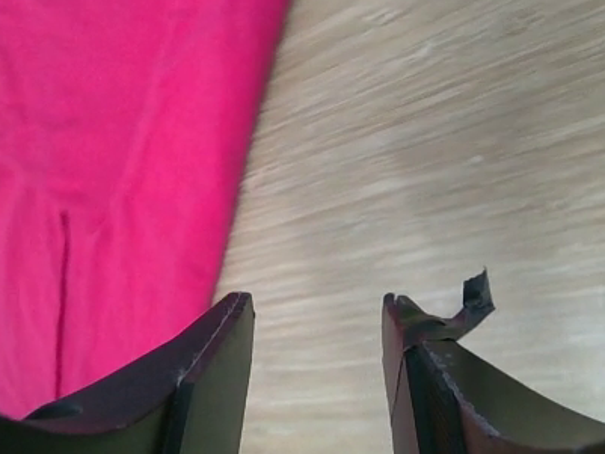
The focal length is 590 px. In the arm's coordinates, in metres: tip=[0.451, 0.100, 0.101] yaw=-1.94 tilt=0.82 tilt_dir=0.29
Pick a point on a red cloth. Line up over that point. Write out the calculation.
Red cloth: pixel (115, 6)
Spot straight below the gripper: (443, 241)
Gap right in the picture ≈ -0.155 m
Gap up in the picture ≈ 0.088 m
Picture right, in the arm's axes = (cos(yaw), sin(yaw)) = (cos(-1.94), sin(-1.94)) = (-0.361, -0.933)
Picture up, in the arm's axes = (-sin(yaw), cos(yaw)) = (0.933, -0.361)
Move = gap right × picture right + gap up × picture up = -0.155 × (-0.361, -0.933) + 0.088 × (0.933, -0.361) = (0.138, 0.113) m
Goal = tip + move = (0.451, 0.100) + (0.138, 0.113) = (0.589, 0.213) m
Length of the move = √(0.138² + 0.113²) = 0.178 m
Lined up to begin with (within 0.02 m)? 0.178 ≥ 0.02, so no
